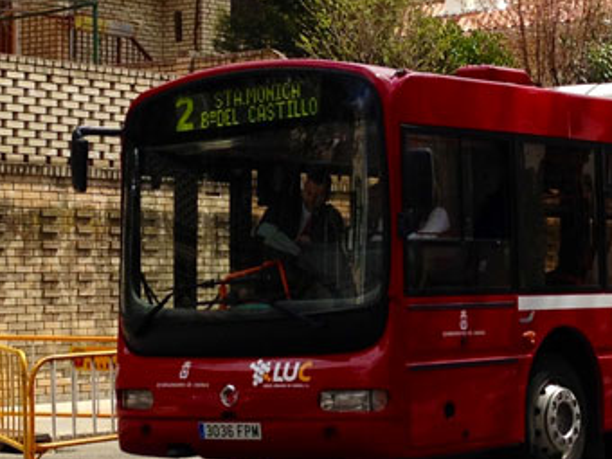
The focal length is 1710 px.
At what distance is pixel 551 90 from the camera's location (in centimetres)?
1229

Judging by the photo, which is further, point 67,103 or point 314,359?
point 67,103

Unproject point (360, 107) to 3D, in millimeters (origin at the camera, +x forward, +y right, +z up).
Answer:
(10878, 349, 777)

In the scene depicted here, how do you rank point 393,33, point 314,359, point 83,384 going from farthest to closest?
point 393,33 → point 83,384 → point 314,359

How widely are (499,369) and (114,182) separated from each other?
922cm

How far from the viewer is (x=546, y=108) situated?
12.1m

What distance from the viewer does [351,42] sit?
27033mm

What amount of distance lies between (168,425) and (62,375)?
13.6 ft

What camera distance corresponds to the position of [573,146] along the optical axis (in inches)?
487

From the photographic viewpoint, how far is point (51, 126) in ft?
63.5

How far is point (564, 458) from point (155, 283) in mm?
3134

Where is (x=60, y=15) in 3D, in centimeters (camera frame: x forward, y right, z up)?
(2345, -331, 289)

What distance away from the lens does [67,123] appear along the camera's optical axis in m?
19.6

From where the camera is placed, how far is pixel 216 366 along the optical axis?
36.7ft

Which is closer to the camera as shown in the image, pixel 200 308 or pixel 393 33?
pixel 200 308

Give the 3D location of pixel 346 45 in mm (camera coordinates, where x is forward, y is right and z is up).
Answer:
(26819, 634, 2870)

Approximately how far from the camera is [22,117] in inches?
748

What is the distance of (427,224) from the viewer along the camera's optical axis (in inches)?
432

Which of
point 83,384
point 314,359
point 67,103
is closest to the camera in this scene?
point 314,359

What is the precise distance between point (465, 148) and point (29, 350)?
6647 millimetres

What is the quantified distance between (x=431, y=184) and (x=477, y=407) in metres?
1.54

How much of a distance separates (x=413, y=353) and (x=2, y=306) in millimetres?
8606
